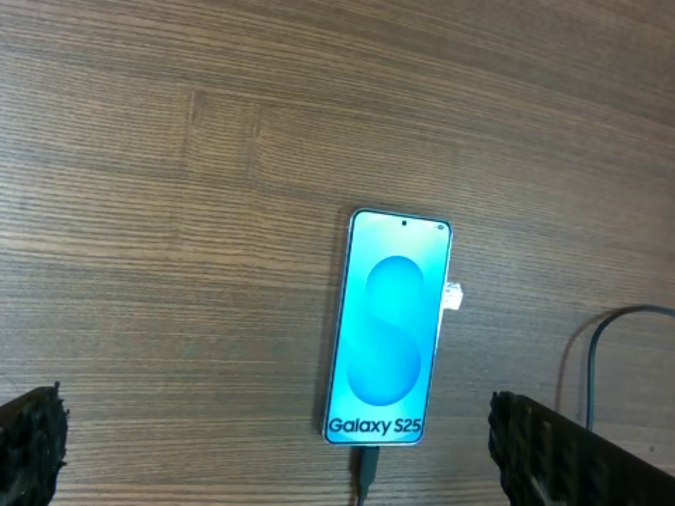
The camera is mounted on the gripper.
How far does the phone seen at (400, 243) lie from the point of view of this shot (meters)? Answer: I'd estimate 0.280 meters.
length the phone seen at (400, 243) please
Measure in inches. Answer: I'd put the phone seen at (400, 243) at 5.7 inches.
